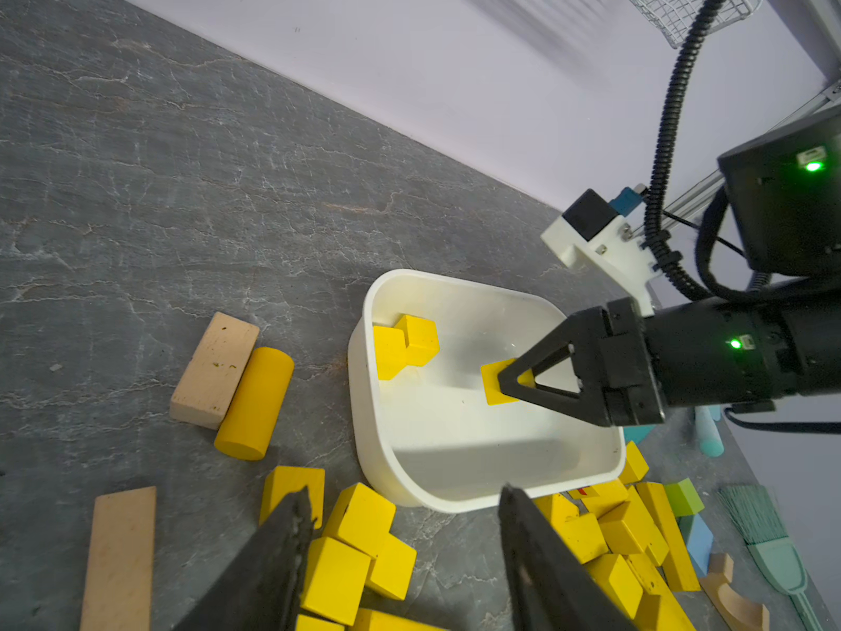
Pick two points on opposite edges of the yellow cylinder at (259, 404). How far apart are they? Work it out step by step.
Physical size ≈ 2.9 cm
Endpoints: (233, 396), (279, 411)
Size in pixels = √((279 − 233)² + (411 − 396)²) = 48 px
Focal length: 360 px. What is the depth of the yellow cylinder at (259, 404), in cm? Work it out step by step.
Depth = focal length × physical size ÷ size in pixels = 360 × 2.9 ÷ 48 = 21.8 cm
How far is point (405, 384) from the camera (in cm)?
30.7
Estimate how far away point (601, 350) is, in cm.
20.3
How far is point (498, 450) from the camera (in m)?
0.323
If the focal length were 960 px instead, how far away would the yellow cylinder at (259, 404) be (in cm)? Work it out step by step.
Depth = focal length × physical size ÷ size in pixels = 960 × 2.9 ÷ 48 = 58.0 cm
